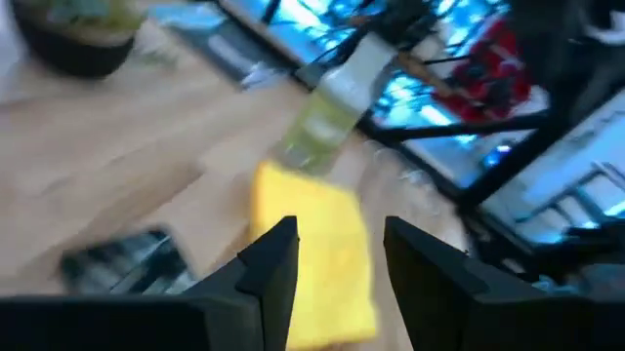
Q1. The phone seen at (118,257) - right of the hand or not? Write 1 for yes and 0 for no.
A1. 0

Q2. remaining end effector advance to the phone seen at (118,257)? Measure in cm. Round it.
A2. The phone seen at (118,257) is 11 cm ahead.

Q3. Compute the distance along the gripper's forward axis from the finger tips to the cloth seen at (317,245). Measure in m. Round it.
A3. Approx. 0.20 m.

